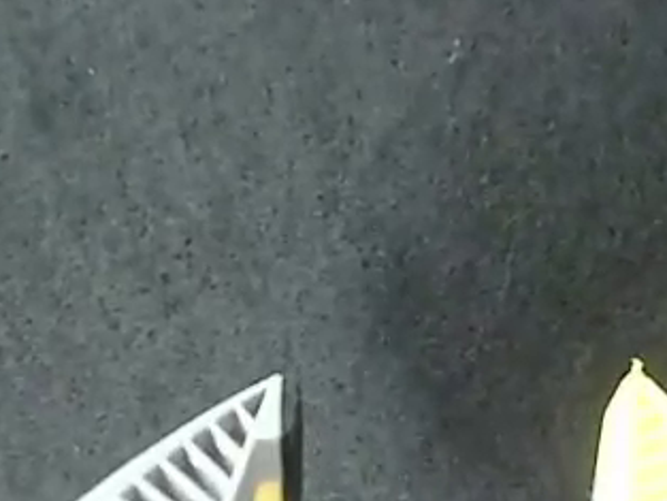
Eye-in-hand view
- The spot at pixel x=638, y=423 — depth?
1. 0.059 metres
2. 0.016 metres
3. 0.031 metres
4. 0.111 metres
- 4. 0.111 metres
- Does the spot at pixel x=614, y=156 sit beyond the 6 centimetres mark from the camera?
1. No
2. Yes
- 2. Yes
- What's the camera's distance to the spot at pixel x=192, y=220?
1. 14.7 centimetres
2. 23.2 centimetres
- 1. 14.7 centimetres
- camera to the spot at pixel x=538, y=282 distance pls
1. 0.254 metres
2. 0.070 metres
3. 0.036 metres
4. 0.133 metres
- 4. 0.133 metres
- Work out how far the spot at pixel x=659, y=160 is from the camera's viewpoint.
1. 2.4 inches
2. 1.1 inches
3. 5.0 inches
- 3. 5.0 inches
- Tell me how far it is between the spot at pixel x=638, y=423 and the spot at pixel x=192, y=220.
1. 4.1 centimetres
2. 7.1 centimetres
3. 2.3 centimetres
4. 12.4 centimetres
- 2. 7.1 centimetres
